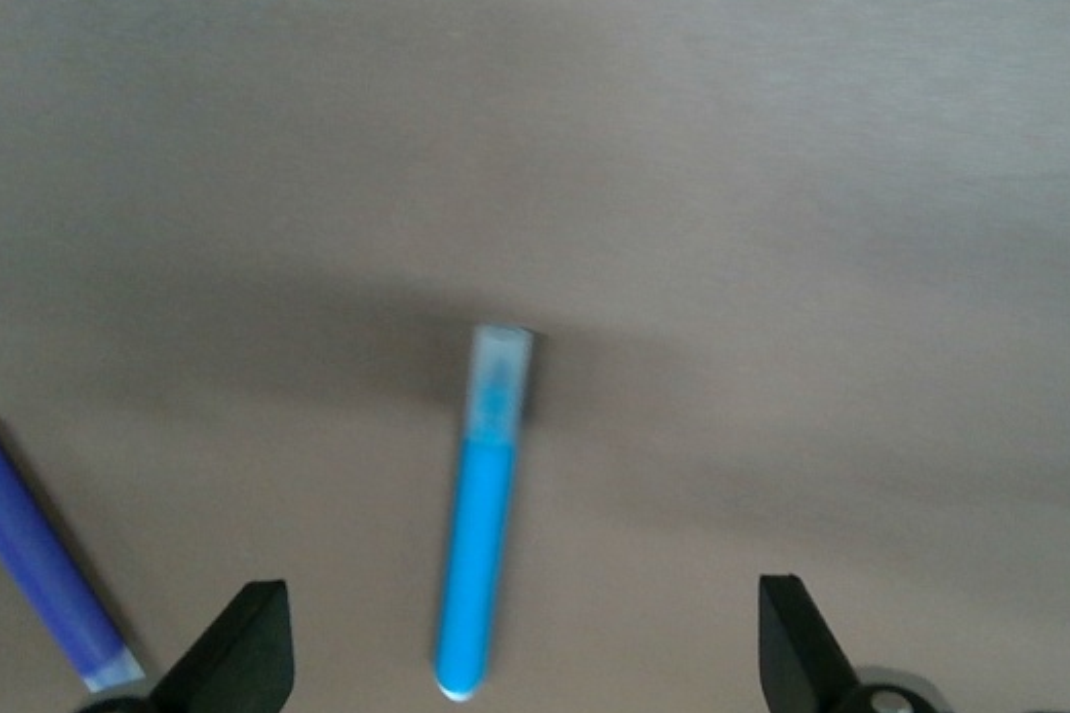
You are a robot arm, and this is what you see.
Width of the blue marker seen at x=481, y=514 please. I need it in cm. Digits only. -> 1.8
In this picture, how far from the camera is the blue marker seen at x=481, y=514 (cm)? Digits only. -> 24.3
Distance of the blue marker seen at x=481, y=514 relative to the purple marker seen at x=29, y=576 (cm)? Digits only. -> 14.7
